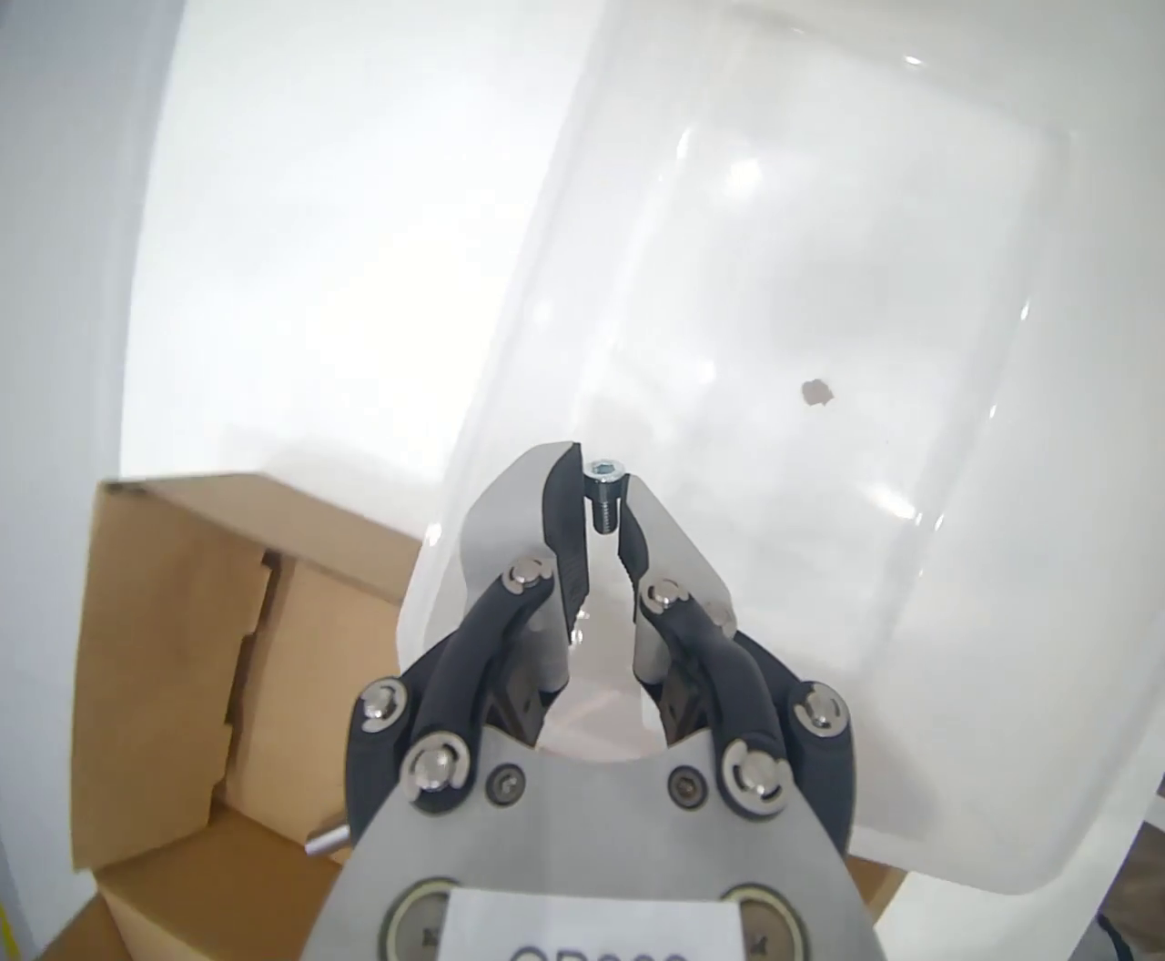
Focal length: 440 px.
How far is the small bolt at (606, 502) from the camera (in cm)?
13.1
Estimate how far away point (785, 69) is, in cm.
17.5
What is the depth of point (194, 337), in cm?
21.5
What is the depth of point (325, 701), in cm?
22.0
